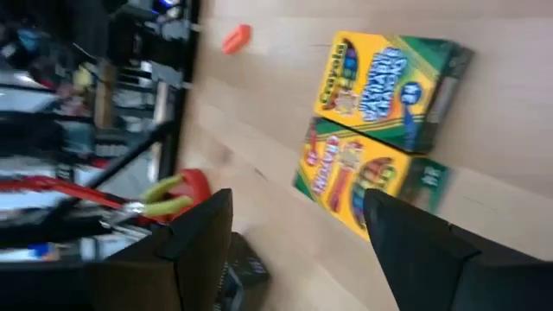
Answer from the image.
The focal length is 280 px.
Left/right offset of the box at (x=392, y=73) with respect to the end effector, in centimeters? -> right by 7.1
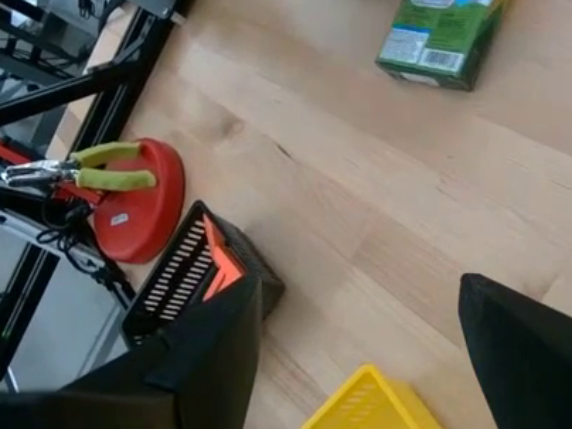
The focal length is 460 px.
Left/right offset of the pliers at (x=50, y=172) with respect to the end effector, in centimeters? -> left by 28.2
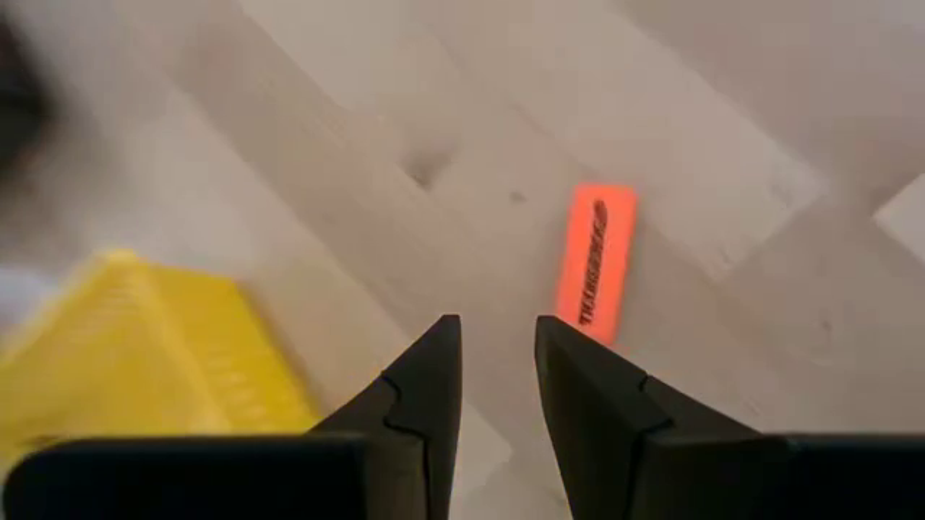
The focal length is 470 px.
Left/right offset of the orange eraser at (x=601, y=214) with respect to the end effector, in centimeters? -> right by 3.7
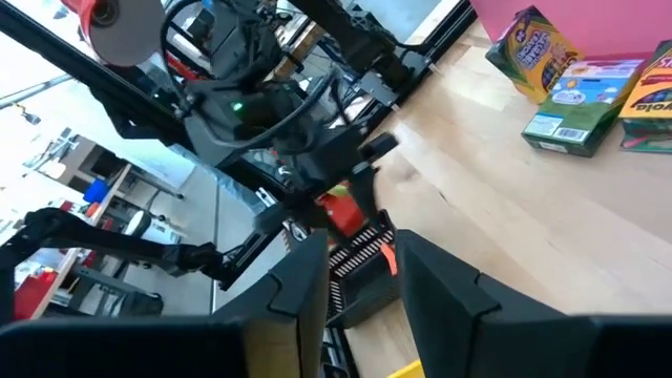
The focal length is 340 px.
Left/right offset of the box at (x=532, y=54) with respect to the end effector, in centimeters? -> right by 22.5
